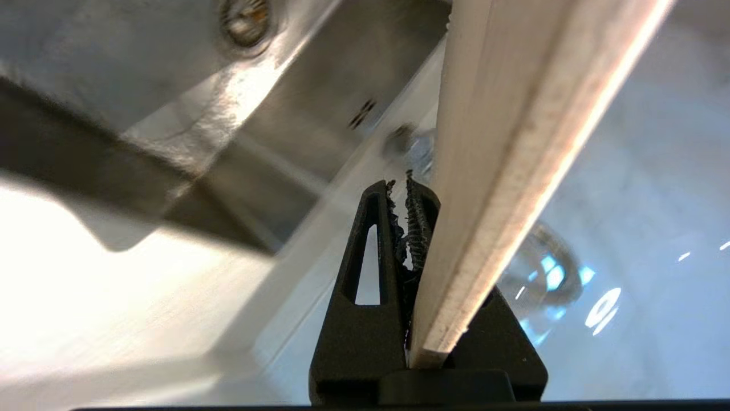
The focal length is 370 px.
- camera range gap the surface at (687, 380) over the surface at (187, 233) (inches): 5.5
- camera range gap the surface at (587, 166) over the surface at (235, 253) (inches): 6.6
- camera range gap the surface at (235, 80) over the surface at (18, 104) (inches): 8.2
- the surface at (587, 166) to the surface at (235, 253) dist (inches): 22.2
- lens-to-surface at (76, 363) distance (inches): 13.1
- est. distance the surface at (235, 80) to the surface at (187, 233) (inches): 11.4
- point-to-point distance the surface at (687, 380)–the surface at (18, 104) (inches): 33.9
